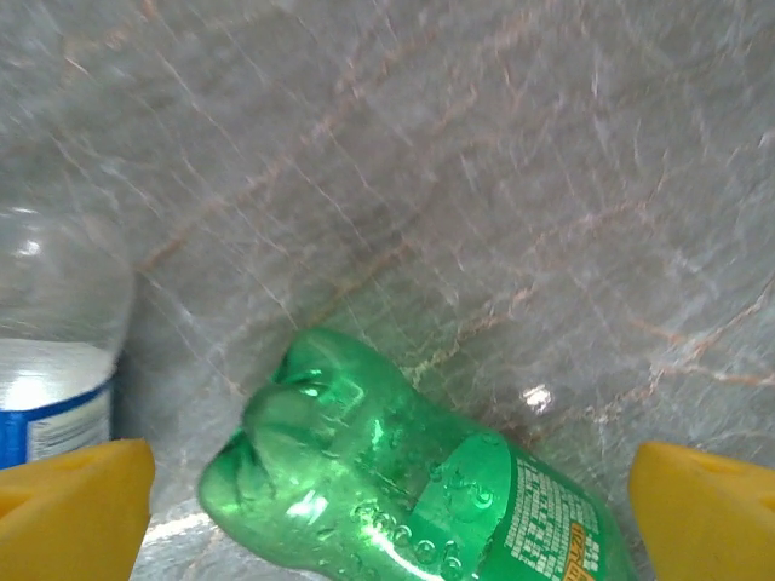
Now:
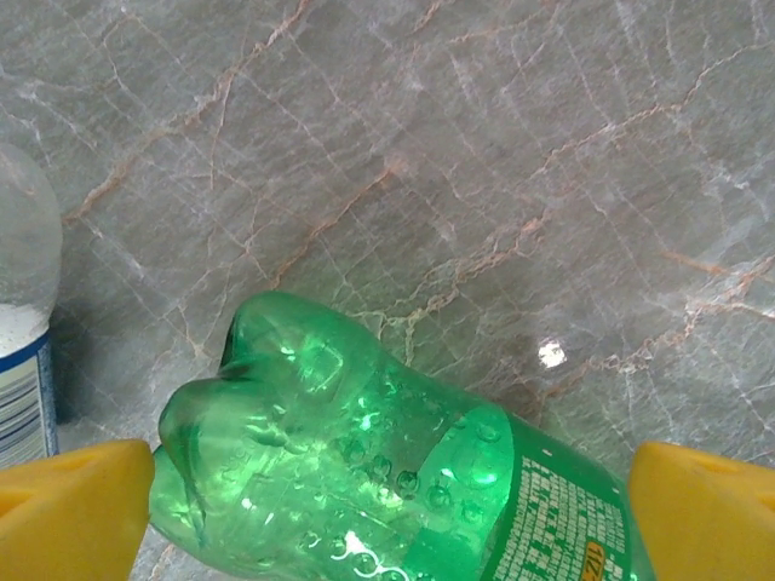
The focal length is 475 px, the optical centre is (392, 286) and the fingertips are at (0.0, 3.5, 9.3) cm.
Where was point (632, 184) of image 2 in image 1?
[606, 264]
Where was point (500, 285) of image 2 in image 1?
[495, 343]
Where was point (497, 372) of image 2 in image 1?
[489, 417]
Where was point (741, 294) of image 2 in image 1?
[696, 359]
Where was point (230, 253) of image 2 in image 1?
[267, 307]
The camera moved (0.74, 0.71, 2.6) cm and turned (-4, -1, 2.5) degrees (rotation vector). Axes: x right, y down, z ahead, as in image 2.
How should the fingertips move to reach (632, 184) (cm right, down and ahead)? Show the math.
Same point in image 1: (606, 264)
Lens distortion: small
Corrected for the turn = (606, 264) rotated by (4, 1, -2.5) degrees = (616, 221)
Shift in y = 221 - 184 = 37 px
Pixels from centre = 221 - 286 = -65 px
Depth = (focal length * move down - pixels from centre * move ahead) / shift = (475 * 0.71 - (-65) * 2.6) / 37 = (337.25 - (-169)) / 37 = 506.25 / 37 = 13.7 cm
Right of the camera = (x - centre x) * depth / focal length = (632 - 392) * 13.7 / 475 = 6.9 cm
Down from the camera = (y - centre y) * depth / focal length = (184 - 286) * 13.7 / 475 = -2.9 cm
Offset = (right, down, depth) - fingertips = (6.9, -2.9, 13.7) - (0.0, 3.5, 9.3) = (6.9, -6.4, 4.4) cm
Would closing now pinch that exact spot? no
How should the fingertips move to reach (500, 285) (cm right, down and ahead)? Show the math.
Same point in image 1: (495, 343)
Lens distortion: small
Corrected for the turn = (495, 343) rotated by (4, 1, -2.5) degrees = (505, 305)
Shift in y = 305 - 285 = 20 px
Pixels from centre = 305 - 286 = 19 px
Depth = (focal length * move down - pixels from centre * move ahead) / shift = (475 * 0.71 - 19 * 2.6) / 20 = (337.25 - 49.4) / 20 = 287.85 / 20 = 14.4 cm
Right of the camera = (x - centre x) * depth / focal length = (500 - 392) * 14.4 / 475 = 3.3 cm
Down from the camera = (y - centre y) * depth / focal length = (285 - 286) * 14.4 / 475 = 0.0 cm
Offset = (right, down, depth) - fingertips = (3.3, 0.0, 14.4) - (0.0, 3.5, 9.3) = (3.3, -3.5, 5.1) cm
Would closing now pinch that exact spot? no
